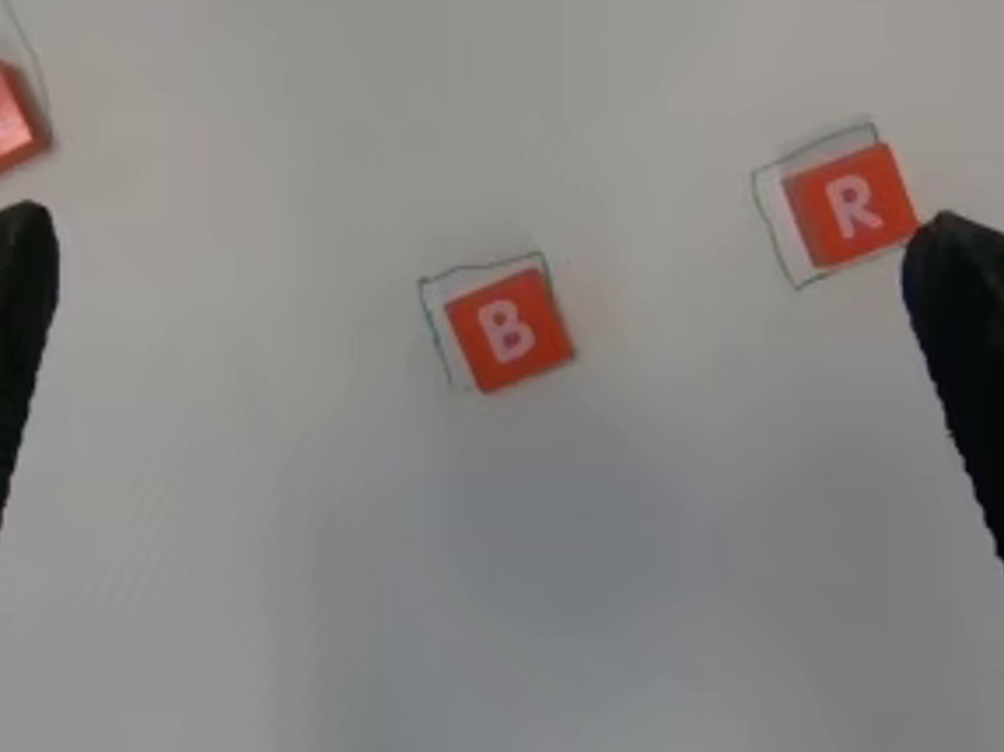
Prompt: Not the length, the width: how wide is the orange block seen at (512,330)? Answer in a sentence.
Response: To fit around the orange block seen at (512,330), the fingers should spread 31mm.

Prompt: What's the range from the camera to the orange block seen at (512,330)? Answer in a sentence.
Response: Measured from the camera, the orange block seen at (512,330) is 338mm away.

